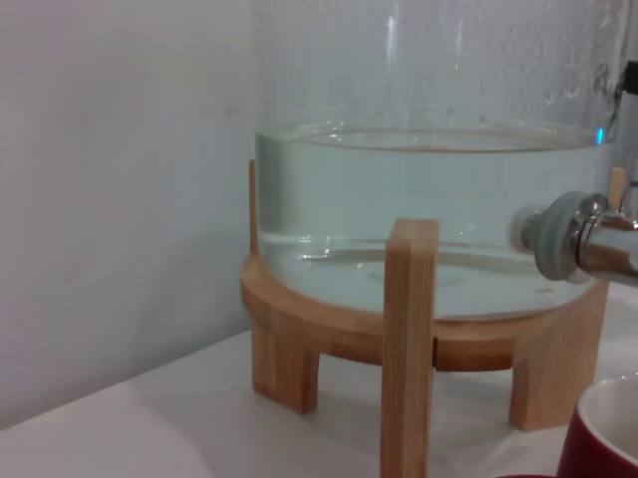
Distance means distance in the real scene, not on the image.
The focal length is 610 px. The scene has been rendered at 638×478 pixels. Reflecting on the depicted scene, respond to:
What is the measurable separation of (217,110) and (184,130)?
0.029 m

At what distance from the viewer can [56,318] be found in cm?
35.5

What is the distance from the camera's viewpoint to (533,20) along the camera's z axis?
207 millimetres

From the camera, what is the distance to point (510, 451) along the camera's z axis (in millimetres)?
320

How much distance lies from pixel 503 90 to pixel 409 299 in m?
0.087

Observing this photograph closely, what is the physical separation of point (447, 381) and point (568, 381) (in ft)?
0.257

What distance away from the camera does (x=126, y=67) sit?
34.8 cm

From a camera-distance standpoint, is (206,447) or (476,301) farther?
(206,447)

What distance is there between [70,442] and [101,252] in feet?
0.355

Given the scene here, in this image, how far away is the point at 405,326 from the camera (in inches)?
7.14

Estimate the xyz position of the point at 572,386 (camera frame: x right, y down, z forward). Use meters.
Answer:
(0.142, 0.080, 0.335)

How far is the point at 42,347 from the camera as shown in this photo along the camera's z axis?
13.87 inches

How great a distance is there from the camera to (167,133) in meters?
0.380

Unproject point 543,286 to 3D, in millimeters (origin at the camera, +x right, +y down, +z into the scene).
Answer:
(89, 17, 236)

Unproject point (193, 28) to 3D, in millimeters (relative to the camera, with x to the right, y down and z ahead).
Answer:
(-72, -131, 375)

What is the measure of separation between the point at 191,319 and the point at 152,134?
0.136 meters

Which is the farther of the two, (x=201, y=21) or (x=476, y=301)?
(x=201, y=21)

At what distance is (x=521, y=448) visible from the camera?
0.323m

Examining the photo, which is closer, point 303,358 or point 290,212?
point 290,212

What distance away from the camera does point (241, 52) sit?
0.408 m

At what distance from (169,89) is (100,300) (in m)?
0.136
